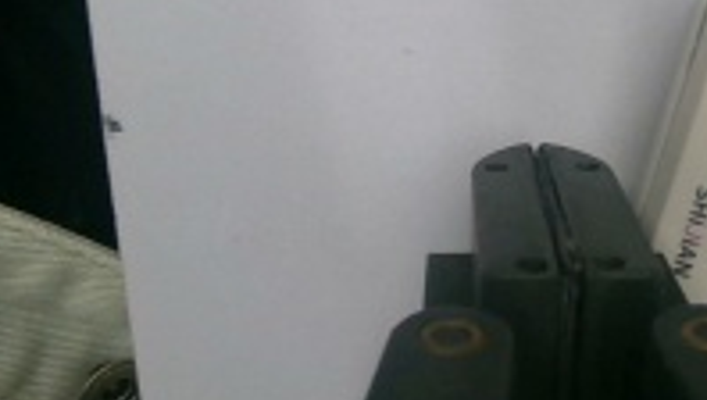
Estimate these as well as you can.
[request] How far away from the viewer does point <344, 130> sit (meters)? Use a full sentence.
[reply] The distance between the lens and point <344, 130> is 0.120 m.
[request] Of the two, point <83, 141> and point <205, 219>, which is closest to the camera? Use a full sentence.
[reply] Weighing point <83, 141> against point <205, 219> for camera distance, the nearer is point <205, 219>.
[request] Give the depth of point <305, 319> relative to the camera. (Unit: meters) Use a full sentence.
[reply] From the look of it, point <305, 319> is 0.120 m from the camera.
